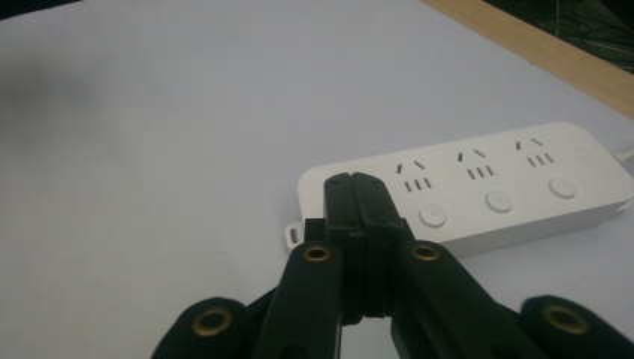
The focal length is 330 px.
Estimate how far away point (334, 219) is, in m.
0.082
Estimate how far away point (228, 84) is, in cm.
31.1
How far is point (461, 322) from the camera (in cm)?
5.2
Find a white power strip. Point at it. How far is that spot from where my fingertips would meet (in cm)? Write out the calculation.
Where the fingertips would meet: pixel (342, 198), depth ≈ 11.2 cm
White power strip: pixel (494, 190), depth ≈ 19.4 cm
Ahead = object depth - fingertip depth = 19.4 - 11.2 = 8.2 cm
Right of the fingertips ≈ 9.7 cm
Down from the fingertips ≈ 0.0 cm
Total distance = √(ahead² + right² + down²) = √(8.2² + 9.7² + 0.0²) = 12.7 cm
